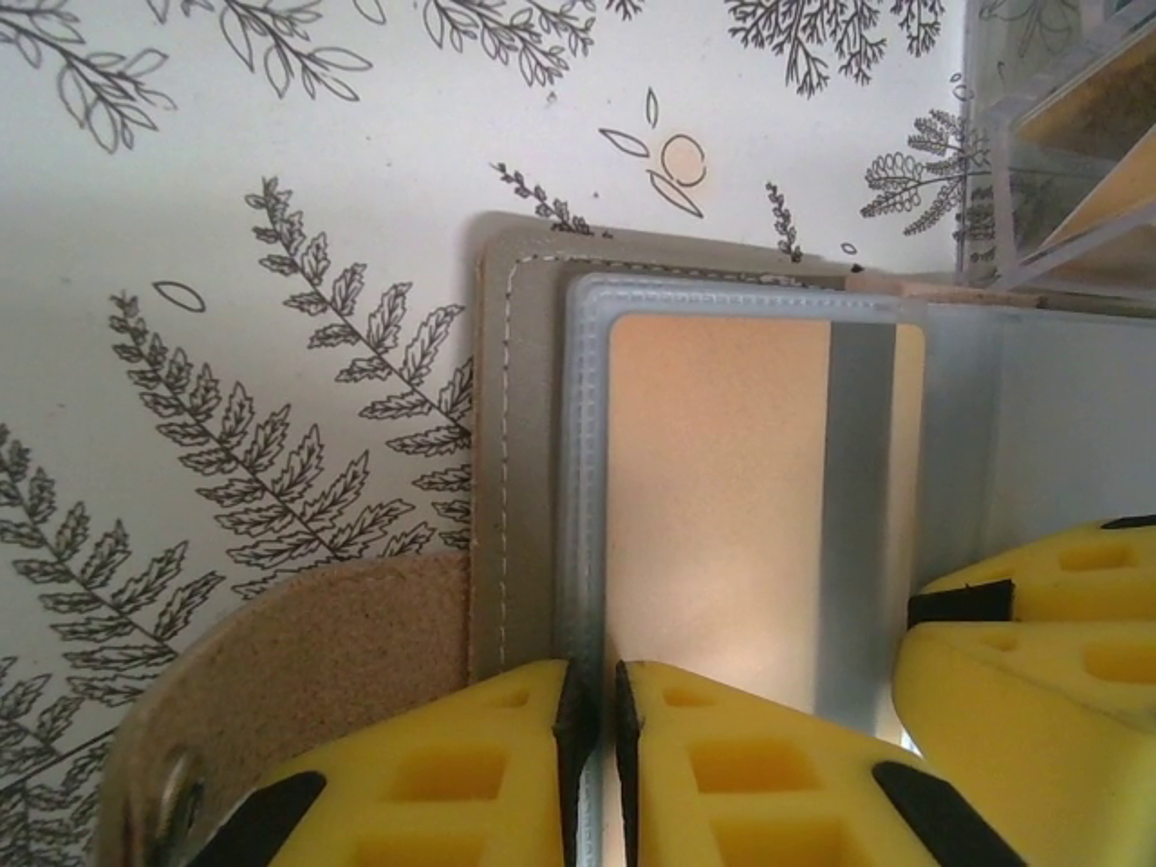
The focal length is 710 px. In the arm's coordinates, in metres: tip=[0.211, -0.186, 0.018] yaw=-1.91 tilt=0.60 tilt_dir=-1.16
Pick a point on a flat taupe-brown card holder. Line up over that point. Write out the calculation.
Flat taupe-brown card holder: pixel (519, 470)
Where the gripper would land: (597, 692)
Offset right in the picture ≈ -0.008 m
Offset up in the picture ≈ 0.030 m
Picture right, in the arm's axes = (cos(yaw), sin(yaw)) = (cos(-1.91), sin(-1.91)) = (-0.333, -0.943)
Picture up, in the arm's axes = (-sin(yaw), cos(yaw)) = (0.943, -0.333)
Move = offset right * picture right + offset up * picture up = -0.008 * (-0.333, -0.943) + 0.030 * (0.943, -0.333) = (0.031, -0.002) m
Target = tip + move = (0.211, -0.186) + (0.031, -0.002) = (0.242, -0.188) m
Length of the move = sqrt(0.031^2 + (-0.002)^2) = 0.031 m
Lined up before moving (within 0.02 m)? 0.031 >= 0.02, so no
